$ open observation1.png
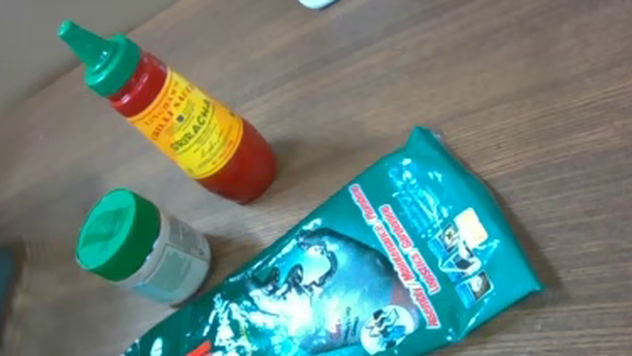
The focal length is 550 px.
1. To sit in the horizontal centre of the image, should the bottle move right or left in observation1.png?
right
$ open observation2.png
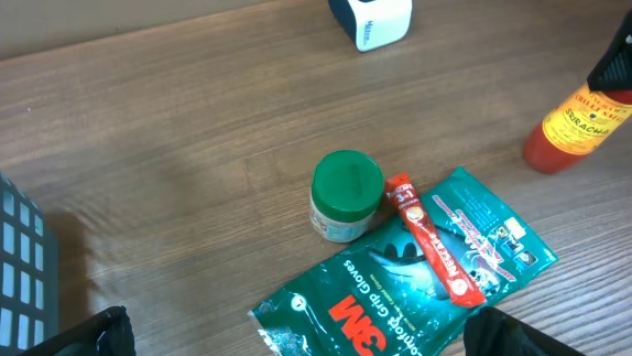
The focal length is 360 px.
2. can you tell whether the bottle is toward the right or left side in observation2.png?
right
